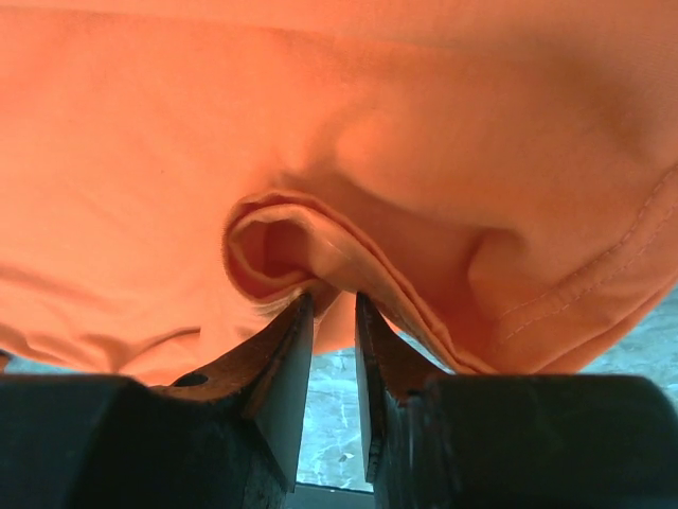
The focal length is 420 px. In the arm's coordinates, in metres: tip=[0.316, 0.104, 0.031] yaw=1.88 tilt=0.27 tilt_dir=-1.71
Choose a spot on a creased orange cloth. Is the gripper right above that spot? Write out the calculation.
Creased orange cloth: at (460, 161)
Spot straight below the gripper: (334, 297)
Error right in the image ~ 0.035 m
Error up in the image ~ 0.054 m
Image right, in the arm's axes = (cos(yaw), sin(yaw)) = (cos(1.88), sin(1.88)) = (-0.304, 0.953)
Image up, in the arm's axes = (-sin(yaw), cos(yaw)) = (-0.953, -0.304)
Move = error right * image right + error up * image up = 0.035 * (-0.304, 0.953) + 0.054 * (-0.953, -0.304) = (-0.062, 0.017) m
Target = tip + move = (0.316, 0.104) + (-0.062, 0.017) = (0.254, 0.121) m
Distance to move = sqrt((-0.062)**2 + 0.017**2) = 0.064 m
Lined up (within 0.02 m)? 0.064 >= 0.02, so no
